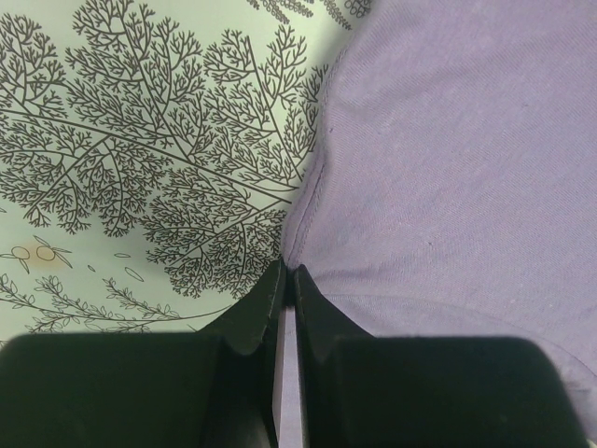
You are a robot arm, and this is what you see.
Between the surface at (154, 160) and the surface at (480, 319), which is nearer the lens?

surface at (154, 160)

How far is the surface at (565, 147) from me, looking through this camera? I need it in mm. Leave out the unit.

137

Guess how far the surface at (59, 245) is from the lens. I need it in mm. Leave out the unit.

138

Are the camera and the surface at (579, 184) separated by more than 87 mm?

yes

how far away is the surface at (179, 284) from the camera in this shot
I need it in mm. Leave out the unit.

151

